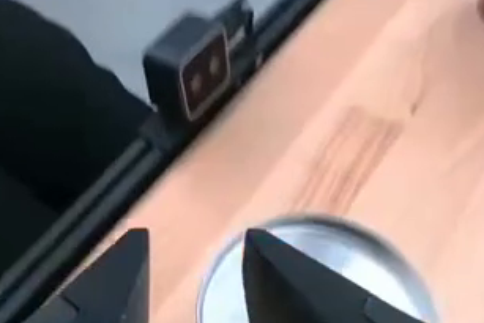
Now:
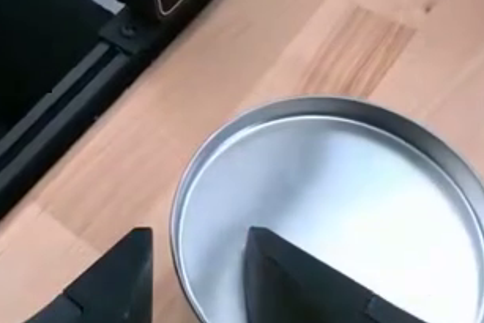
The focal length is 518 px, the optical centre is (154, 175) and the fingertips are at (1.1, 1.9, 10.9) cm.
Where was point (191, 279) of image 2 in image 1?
out of view
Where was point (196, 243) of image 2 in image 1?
out of view
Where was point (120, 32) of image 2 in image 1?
[155, 132]
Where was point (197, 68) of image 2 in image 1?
[218, 159]
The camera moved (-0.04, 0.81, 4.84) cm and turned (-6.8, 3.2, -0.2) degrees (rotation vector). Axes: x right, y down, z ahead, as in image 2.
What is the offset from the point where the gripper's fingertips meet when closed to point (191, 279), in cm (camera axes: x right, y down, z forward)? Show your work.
Same point in image 1: out of view, so can't triangulate
Depth by eye: about 10.5 cm
Right of the camera = (x - centre x) * depth / focal length = (191 - 154) * 10.5 / 518 = 0.8 cm
Down from the camera = (y - centre y) * depth / focal length = (279 - 175) * 10.5 / 518 = 2.1 cm
From the fingertips = (right, down, depth) - fingertips = (0.8, 2.1, 10.5) - (1.1, 1.9, 10.9) = (-0.3, 0.2, -0.4) cm
Between the fingers? yes
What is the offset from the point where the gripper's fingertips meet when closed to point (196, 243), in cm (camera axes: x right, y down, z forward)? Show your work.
Same point in image 1: out of view, so can't triangulate
Depth by eye: about 10.8 cm
Right of the camera = (x - centre x) * depth / focal length = (196 - 154) * 10.8 / 518 = 0.9 cm
Down from the camera = (y - centre y) * depth / focal length = (243 - 175) * 10.8 / 518 = 1.4 cm
From the fingertips = (right, down, depth) - fingertips = (0.9, 1.4, 10.8) - (1.1, 1.9, 10.9) = (-0.2, -0.5, -0.1) cm
Between the fingers? yes
